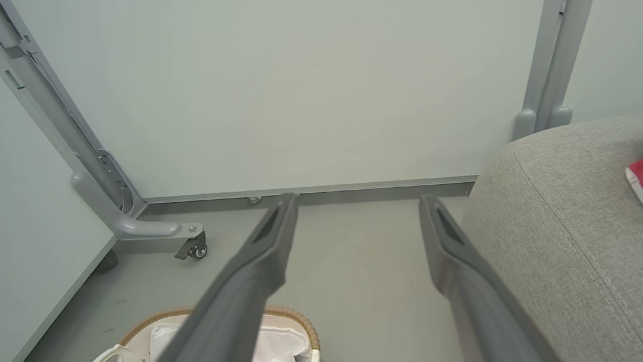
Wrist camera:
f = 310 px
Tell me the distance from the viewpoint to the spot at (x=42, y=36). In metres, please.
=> Around 0.616 m.
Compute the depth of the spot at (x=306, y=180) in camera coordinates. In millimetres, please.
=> Around 762 mm.
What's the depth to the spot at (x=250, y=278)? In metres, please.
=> Around 0.079 m.
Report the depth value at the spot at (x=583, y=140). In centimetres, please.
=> Around 30.2 cm.
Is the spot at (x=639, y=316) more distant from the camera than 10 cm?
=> Yes.
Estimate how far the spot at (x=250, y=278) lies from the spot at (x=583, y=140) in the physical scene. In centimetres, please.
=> Around 38.0 cm.
